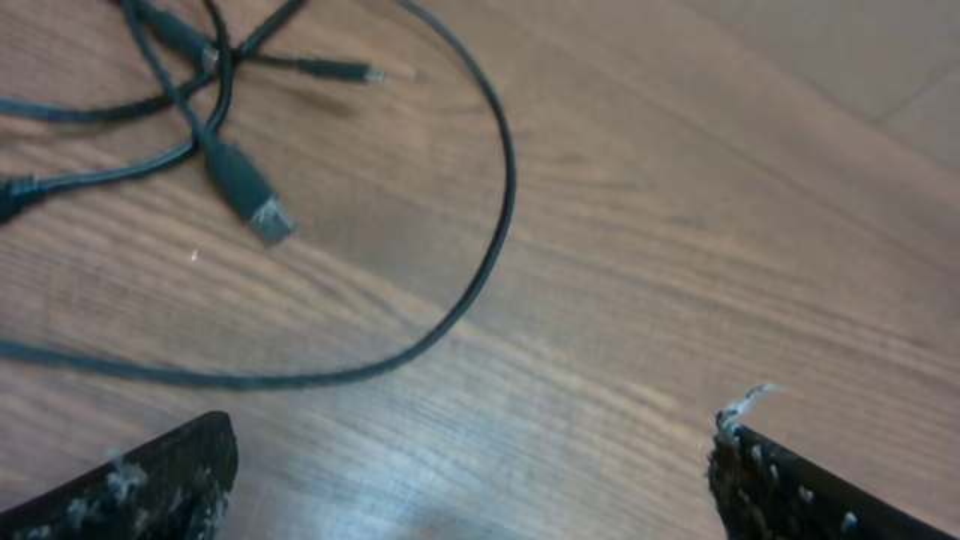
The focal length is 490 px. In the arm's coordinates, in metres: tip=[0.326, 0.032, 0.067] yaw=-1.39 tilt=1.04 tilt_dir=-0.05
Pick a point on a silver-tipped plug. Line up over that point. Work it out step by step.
Silver-tipped plug: pixel (248, 192)
Going straight down, the gripper lands at: (389, 490)
Gap right in the image ≈ -0.064 m
Gap up in the image ≈ 0.092 m
Image right, in the arm's axes = (cos(yaw), sin(yaw)) = (cos(-1.39), sin(-1.39)) = (0.180, -0.984)
Image up, in the arm's axes = (-sin(yaw), cos(yaw)) = (0.984, 0.180)
Move = gap right × image right + gap up × image up = -0.064 × (0.180, -0.984) + 0.092 × (0.984, 0.180) = (0.079, 0.080) m
Target = tip + move = (0.326, 0.032) + (0.079, 0.080) = (0.405, 0.112) m
Length of the move = √(0.079² + 0.080²) = 0.112 m
Lined up to begin with (within 0.02 m)? 0.112 ≥ 0.02, so no
